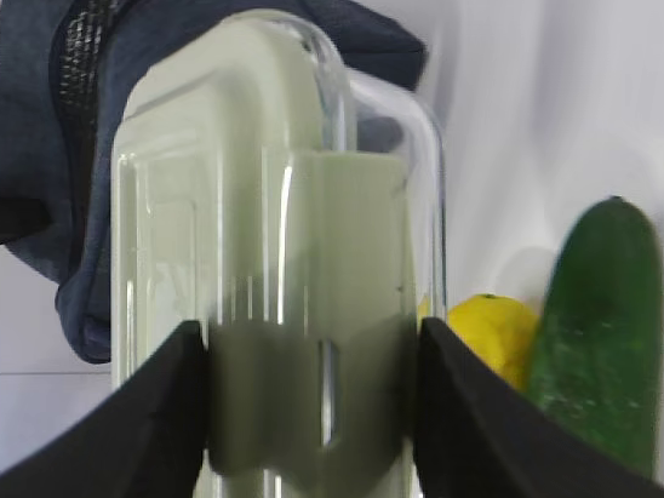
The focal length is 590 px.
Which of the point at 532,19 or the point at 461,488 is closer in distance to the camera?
the point at 461,488

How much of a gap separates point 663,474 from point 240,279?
7.48 inches

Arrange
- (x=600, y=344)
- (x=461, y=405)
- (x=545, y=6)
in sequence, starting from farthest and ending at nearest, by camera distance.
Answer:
(x=545, y=6), (x=600, y=344), (x=461, y=405)

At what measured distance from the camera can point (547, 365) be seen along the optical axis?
22.3 centimetres

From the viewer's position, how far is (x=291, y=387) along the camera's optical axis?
0.325 ft

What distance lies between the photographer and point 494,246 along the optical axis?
0.30 meters

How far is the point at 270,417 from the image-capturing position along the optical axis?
10.1cm

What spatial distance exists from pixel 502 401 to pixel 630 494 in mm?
24

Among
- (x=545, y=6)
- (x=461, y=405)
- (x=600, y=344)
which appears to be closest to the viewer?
(x=461, y=405)

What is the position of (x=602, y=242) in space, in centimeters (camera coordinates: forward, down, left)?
(21.5, -0.2, -9.6)

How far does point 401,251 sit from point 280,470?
43mm

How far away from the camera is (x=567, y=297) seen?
8.64 inches

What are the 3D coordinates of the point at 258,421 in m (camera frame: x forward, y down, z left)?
(0.102, 0.029, 0.013)

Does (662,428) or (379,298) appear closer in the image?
(379,298)

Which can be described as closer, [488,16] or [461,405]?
[461,405]

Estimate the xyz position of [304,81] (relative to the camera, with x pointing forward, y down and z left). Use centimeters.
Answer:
(10.2, -2.9, 0.5)

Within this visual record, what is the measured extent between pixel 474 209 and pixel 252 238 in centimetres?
23.1

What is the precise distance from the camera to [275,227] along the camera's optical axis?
0.10 meters

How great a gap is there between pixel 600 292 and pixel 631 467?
0.06m

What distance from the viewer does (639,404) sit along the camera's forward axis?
7.75 inches

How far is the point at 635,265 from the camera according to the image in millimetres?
207

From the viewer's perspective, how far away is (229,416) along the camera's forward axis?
0.347ft

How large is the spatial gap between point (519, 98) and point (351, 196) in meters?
0.23
